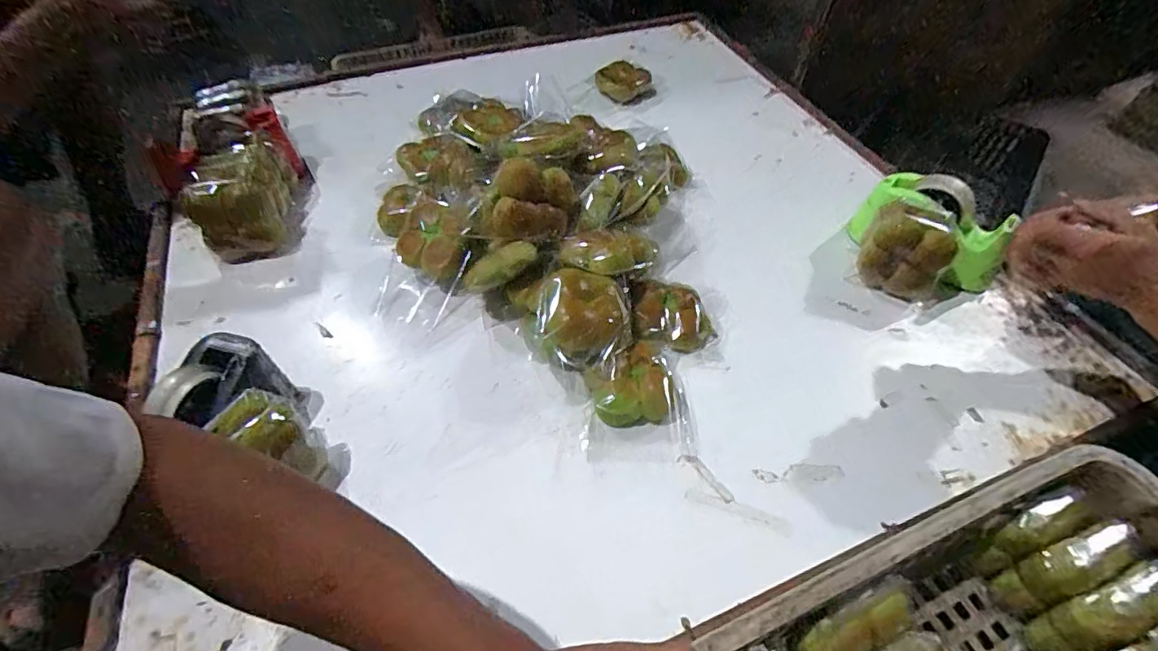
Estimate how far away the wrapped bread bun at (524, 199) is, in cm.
68.1
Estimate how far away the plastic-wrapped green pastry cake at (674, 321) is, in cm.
69.6
